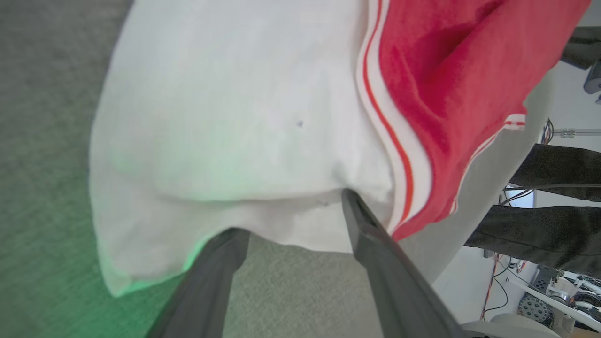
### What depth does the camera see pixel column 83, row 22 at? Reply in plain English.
In this image, the depth of pixel column 83, row 22 is roughly 6 centimetres.

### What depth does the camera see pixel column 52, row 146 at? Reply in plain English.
In this image, the depth of pixel column 52, row 146 is roughly 6 centimetres.

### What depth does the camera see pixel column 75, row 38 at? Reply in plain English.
In this image, the depth of pixel column 75, row 38 is roughly 6 centimetres.

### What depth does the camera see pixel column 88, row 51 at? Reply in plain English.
In this image, the depth of pixel column 88, row 51 is roughly 6 centimetres.

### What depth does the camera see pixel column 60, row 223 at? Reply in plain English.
In this image, the depth of pixel column 60, row 223 is roughly 7 centimetres.

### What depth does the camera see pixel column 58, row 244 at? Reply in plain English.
In this image, the depth of pixel column 58, row 244 is roughly 7 centimetres.

